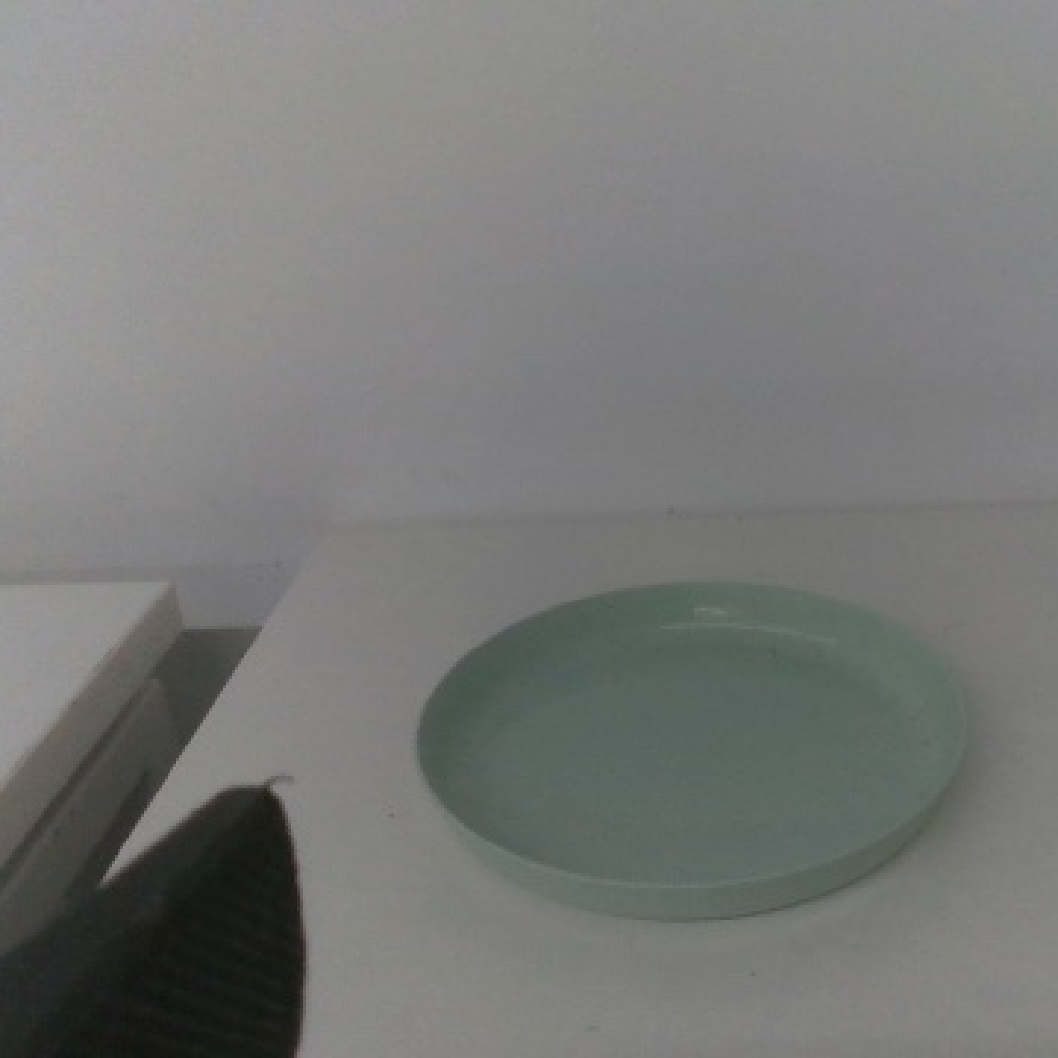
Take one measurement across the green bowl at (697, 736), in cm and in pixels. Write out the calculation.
Real size ≈ 17.8 cm
Edge pixels: (418, 750), (962, 750)
Size in the image = 962 − 418 = 544 px
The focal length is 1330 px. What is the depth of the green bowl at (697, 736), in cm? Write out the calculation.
Depth = focal length × real size / size in the image = 1330 × 17.8 / 544 = 43.5 cm
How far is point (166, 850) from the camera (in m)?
0.101
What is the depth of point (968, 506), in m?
0.633
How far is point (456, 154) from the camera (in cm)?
57.3
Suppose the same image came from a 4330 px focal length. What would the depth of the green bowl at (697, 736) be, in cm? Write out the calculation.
Depth = focal length × real size / size in the image = 4330 × 17.8 / 544 = 141.7 cm
